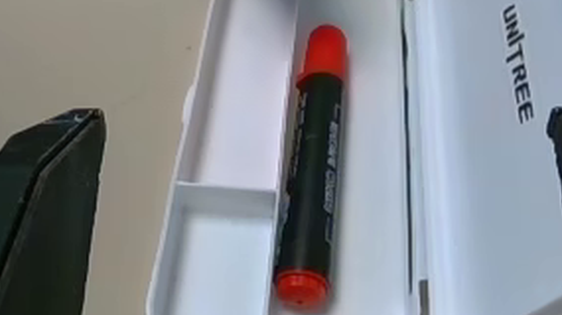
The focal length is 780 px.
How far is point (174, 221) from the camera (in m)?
0.271
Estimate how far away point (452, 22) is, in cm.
30.9
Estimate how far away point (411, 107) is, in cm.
29.9
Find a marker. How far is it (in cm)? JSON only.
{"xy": [306, 239], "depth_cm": 25.4}
